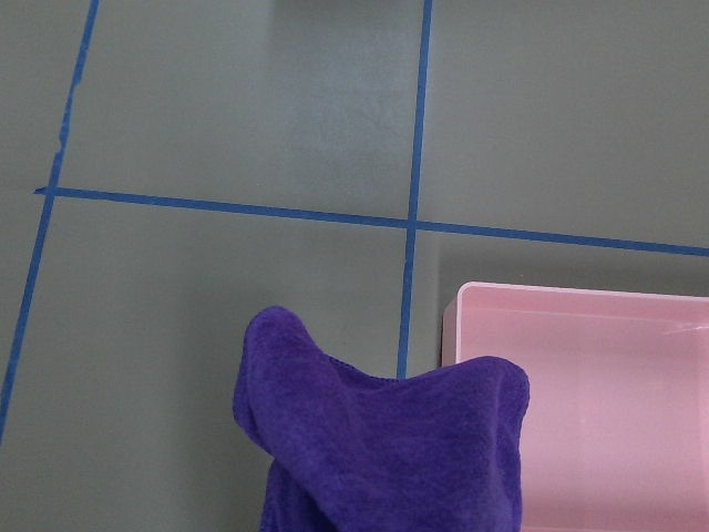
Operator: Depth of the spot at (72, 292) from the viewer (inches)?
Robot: Approximately 21.4 inches.
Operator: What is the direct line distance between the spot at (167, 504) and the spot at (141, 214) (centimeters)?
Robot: Around 30.2 centimeters.
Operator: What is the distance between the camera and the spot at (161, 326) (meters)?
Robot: About 0.540 meters.
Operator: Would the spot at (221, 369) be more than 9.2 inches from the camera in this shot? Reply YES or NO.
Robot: YES
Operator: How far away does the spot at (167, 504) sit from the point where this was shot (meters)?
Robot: Close to 0.506 meters.
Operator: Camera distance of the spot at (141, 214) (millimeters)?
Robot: That's 562 millimeters.
